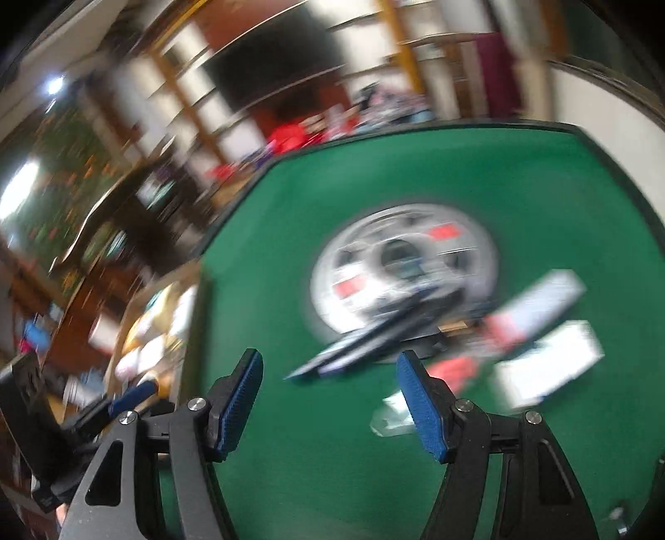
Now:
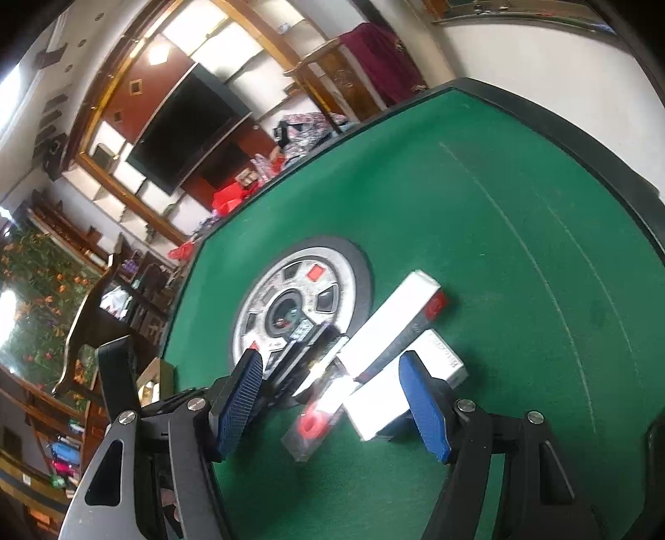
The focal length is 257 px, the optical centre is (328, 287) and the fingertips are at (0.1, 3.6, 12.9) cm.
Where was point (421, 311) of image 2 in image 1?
[571, 303]
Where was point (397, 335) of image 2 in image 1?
[549, 316]
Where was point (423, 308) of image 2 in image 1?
[573, 301]
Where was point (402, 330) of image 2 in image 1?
[555, 312]
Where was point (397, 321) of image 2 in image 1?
[551, 303]
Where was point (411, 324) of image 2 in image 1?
[561, 310]
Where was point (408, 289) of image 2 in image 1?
[562, 279]
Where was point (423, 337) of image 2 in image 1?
[573, 325]
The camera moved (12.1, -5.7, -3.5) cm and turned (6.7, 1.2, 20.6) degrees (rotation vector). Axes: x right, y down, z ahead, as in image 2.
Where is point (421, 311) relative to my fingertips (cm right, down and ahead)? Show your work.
Same point in image 1: (571, 303)
Lens distortion: too large to triangulate
Depth ≈ 18.2 cm
Right of the camera ≈ 7.0 cm
Down from the camera ≈ 1.8 cm
From the fingertips = (right, down, depth) - fingertips = (7.0, 1.8, 18.2) - (0.1, 3.6, 12.9) = (6.9, -1.8, 5.3) cm
Between the fingers? no
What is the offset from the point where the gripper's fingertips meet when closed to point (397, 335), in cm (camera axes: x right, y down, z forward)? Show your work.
Same point in image 1: (549, 316)
Lens distortion: too large to triangulate
Depth ≈ 18.0 cm
Right of the camera ≈ 5.1 cm
Down from the camera ≈ 3.5 cm
From the fingertips = (right, down, depth) - fingertips = (5.1, 3.5, 18.0) - (0.1, 3.6, 12.9) = (5.0, -0.1, 5.1) cm
Between the fingers? no
